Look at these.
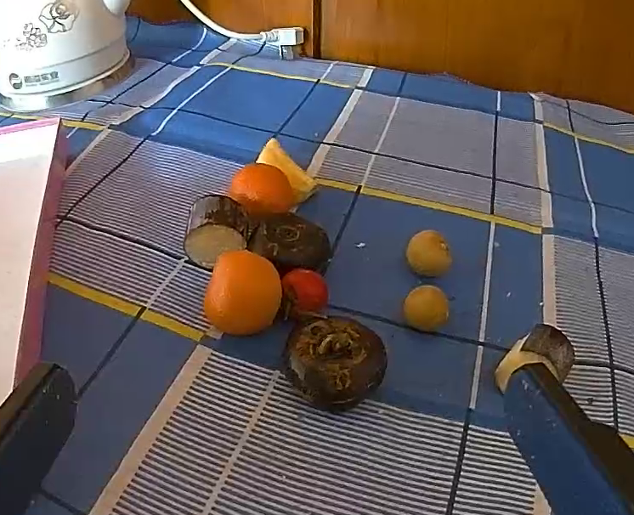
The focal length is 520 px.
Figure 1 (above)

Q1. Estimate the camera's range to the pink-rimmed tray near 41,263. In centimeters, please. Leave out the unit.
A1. 26.2

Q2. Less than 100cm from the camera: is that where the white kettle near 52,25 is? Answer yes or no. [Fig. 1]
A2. Yes

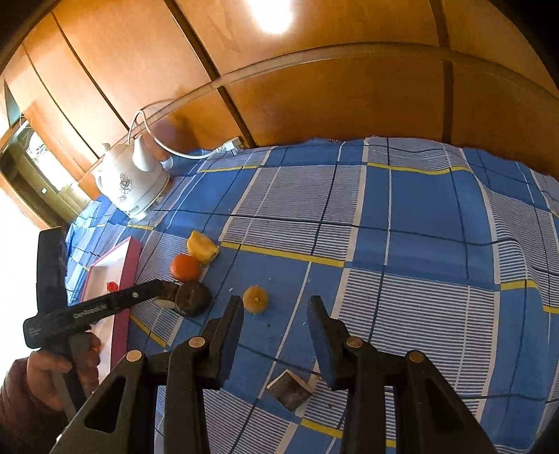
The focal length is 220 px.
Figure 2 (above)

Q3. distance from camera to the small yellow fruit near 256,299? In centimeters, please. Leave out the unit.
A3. 20.0

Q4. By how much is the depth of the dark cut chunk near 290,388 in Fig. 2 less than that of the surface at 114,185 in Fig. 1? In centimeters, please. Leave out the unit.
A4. 21.2

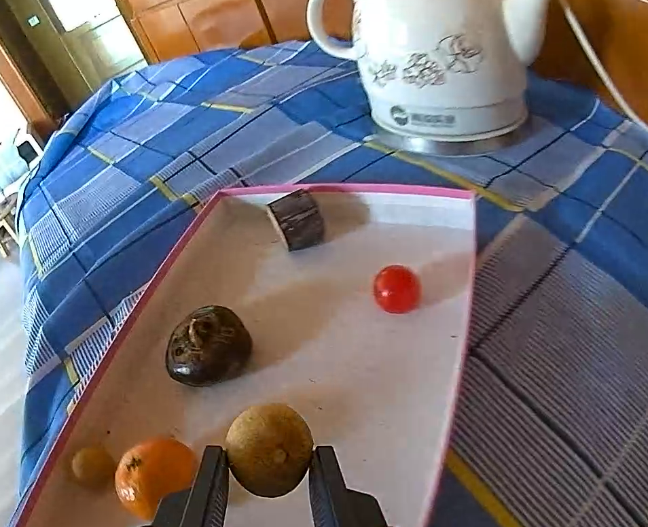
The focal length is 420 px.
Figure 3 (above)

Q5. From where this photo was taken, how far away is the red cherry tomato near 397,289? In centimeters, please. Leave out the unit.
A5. 21.4

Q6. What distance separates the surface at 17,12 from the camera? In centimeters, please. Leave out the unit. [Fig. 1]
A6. 37.9

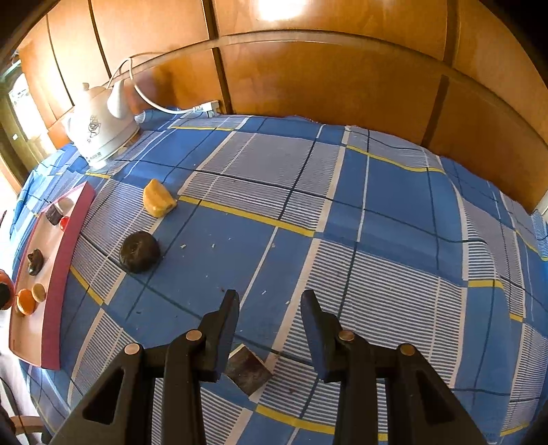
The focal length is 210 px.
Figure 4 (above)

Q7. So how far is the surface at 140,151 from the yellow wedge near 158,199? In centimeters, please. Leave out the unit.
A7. 20.0

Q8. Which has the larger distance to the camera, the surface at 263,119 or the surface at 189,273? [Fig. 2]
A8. surface at 263,119

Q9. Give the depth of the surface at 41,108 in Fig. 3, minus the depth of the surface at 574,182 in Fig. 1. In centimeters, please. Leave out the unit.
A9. 164.7

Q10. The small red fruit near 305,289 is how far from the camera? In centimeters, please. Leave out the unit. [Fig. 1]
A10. 26.1

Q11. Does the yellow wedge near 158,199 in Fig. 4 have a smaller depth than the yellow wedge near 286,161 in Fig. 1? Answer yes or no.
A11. Yes

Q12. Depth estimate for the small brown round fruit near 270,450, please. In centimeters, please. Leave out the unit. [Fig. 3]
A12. 10.2

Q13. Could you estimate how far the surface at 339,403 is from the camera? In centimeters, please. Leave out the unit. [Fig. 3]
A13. 19.3

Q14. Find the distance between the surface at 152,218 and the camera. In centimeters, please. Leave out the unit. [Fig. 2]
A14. 39.4

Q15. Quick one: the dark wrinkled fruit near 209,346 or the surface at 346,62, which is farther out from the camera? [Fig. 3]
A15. surface at 346,62

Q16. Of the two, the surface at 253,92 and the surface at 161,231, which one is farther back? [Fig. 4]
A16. surface at 253,92

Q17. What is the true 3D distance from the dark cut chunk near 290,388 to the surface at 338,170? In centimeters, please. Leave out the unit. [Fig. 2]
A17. 26.8

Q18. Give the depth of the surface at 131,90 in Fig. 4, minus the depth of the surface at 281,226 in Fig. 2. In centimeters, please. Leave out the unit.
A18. 9.6

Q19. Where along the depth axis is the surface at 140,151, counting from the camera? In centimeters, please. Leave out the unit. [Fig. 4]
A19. 31.8

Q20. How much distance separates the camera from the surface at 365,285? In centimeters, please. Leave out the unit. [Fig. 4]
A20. 16.2

